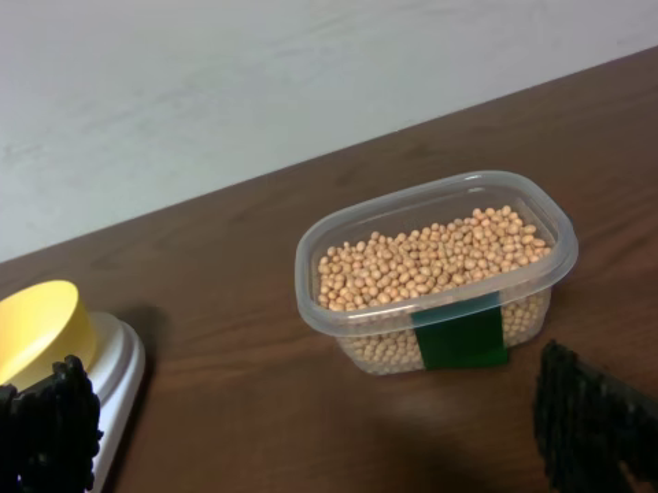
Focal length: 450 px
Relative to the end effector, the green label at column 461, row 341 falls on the right.
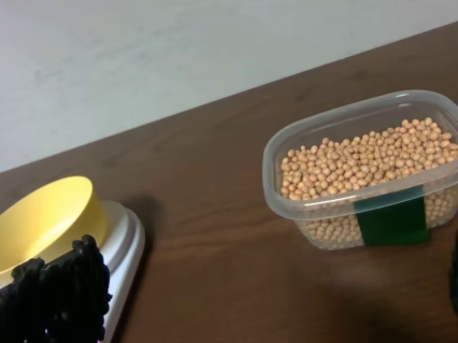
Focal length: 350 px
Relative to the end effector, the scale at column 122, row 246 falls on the left.
